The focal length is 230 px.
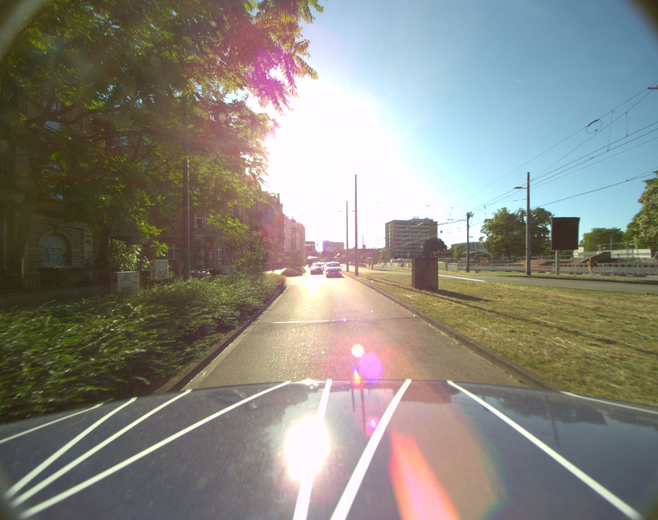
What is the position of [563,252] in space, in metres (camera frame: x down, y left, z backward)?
(-0.69, -22.30, -22.19)

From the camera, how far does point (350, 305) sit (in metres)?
8.93

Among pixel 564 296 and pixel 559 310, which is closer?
pixel 559 310

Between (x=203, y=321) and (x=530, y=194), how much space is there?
28964mm

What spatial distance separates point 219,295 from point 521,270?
44.6m

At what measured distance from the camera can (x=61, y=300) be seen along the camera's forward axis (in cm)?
843

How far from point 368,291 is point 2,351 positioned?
38.8 ft

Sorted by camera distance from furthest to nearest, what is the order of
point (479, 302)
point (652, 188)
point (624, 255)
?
point (652, 188) > point (624, 255) > point (479, 302)

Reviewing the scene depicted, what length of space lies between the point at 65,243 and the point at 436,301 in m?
20.7

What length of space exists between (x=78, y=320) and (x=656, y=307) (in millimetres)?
16285

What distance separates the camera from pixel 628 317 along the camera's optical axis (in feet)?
21.9

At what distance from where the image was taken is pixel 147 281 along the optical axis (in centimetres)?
1273

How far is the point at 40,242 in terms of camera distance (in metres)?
12.7

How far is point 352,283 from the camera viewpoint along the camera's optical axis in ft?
59.0

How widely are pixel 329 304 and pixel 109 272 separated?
10.3 m

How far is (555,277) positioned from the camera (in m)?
22.4

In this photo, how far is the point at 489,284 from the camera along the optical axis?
1719 centimetres

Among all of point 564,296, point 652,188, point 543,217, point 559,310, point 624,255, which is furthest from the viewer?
point 543,217

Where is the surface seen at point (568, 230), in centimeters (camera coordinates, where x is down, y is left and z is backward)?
(-279, -2260, -2204)

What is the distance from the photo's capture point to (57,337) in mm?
2616

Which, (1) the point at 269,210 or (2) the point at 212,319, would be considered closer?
(2) the point at 212,319

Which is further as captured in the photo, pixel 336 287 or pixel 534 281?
pixel 534 281

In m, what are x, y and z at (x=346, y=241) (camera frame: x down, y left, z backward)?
(-2.63, -2.45, -32.60)
